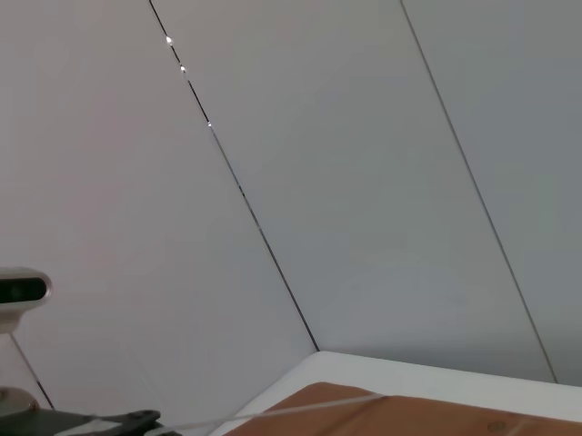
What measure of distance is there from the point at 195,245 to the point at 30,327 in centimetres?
27.5

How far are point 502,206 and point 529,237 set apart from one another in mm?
46

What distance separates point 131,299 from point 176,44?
45.4cm

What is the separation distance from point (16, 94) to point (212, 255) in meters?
0.386

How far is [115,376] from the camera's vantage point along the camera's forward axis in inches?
33.49

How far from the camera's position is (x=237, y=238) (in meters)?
0.977

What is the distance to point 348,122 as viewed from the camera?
0.770m

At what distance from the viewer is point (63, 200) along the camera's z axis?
2.755 ft

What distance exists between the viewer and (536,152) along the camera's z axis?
1.966 ft

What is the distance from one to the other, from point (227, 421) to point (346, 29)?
0.646 m

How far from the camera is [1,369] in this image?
0.789 m

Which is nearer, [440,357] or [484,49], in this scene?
[484,49]

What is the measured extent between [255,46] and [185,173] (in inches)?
9.57

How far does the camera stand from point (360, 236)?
2.748ft

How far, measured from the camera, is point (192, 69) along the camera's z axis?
0.977 m

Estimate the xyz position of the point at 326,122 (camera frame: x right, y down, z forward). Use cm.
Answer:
(4.3, -14.2, 80.0)

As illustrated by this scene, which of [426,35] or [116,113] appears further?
[116,113]

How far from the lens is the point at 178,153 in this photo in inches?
36.87

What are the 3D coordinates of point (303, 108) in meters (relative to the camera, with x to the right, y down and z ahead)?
(0.009, -0.166, 0.824)

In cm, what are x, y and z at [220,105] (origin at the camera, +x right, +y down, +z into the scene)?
(-13.4, -19.8, 96.2)

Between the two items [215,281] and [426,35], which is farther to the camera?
[215,281]
